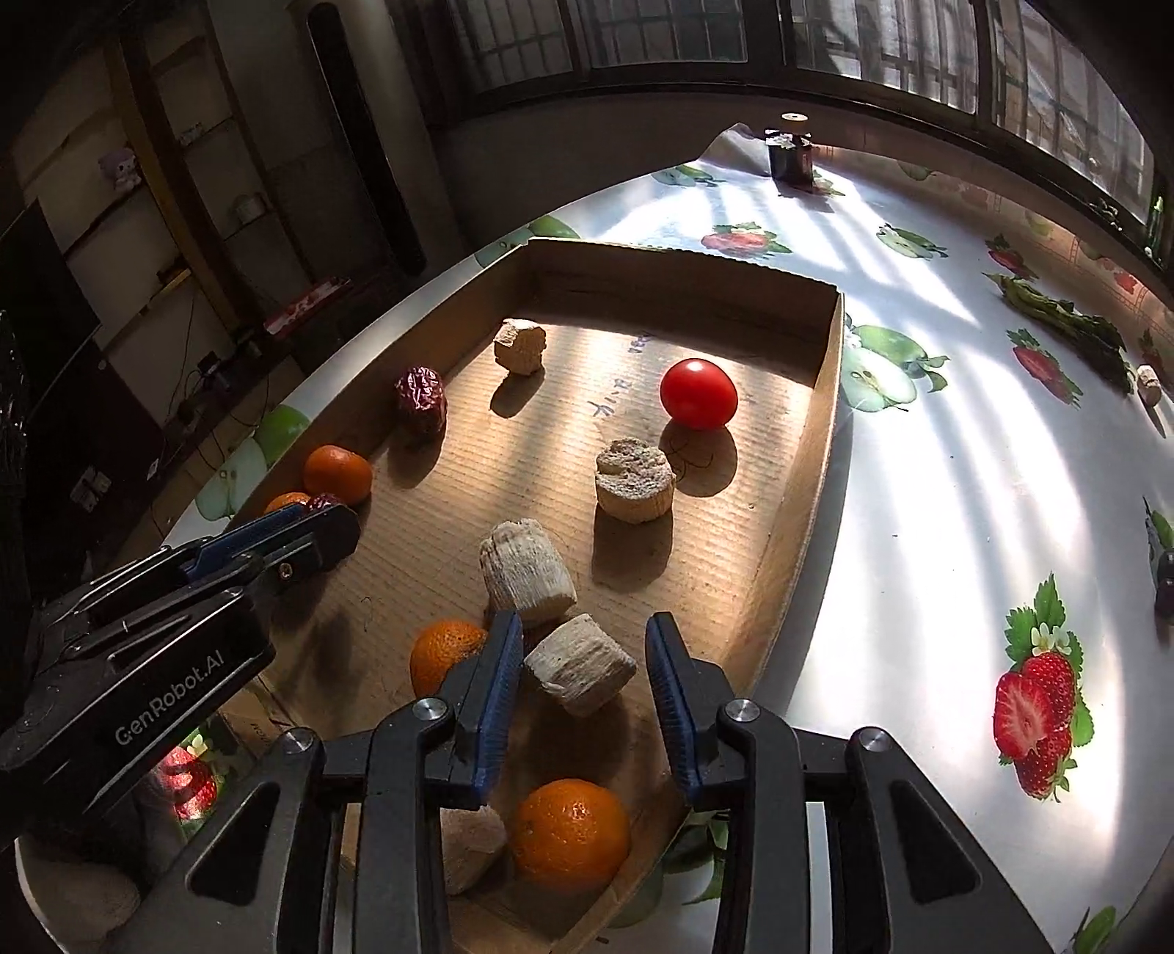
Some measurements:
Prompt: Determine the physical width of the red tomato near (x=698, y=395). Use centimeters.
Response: 3.2 cm

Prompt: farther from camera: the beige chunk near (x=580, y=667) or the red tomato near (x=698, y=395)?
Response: The red tomato

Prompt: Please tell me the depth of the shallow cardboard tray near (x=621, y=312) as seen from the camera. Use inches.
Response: 9.7 in

